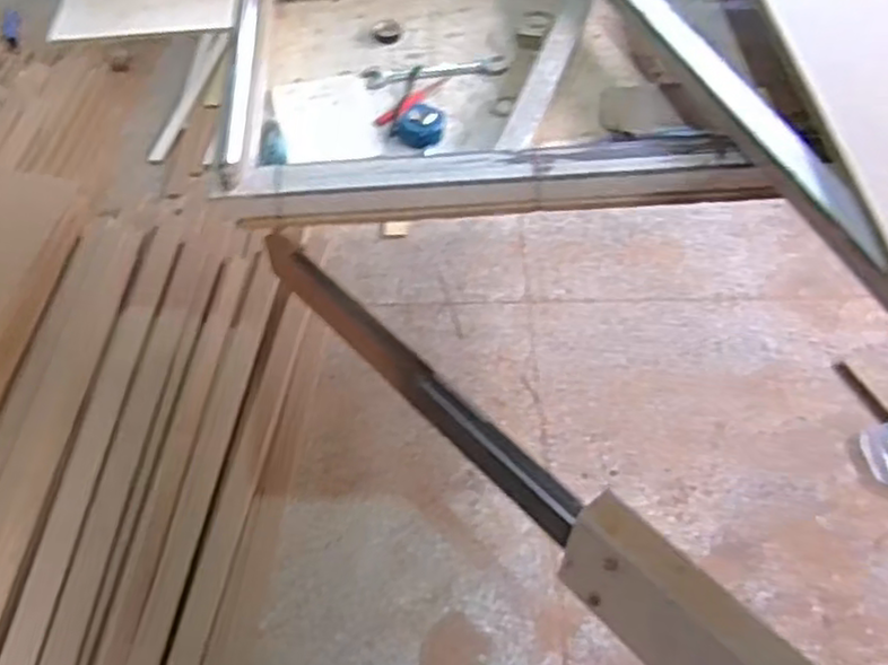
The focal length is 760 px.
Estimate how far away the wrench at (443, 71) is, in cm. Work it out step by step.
Edge pixels: (364, 80), (508, 67)
Physical size across the view ≈ 22.1 cm
Size in the image = √((508 - 364)² + (80 - 67)²) = 145 px
Distance from the camera = focal length × physical size / size in the image = 760 × 22.1 / 145 = 115.8 cm
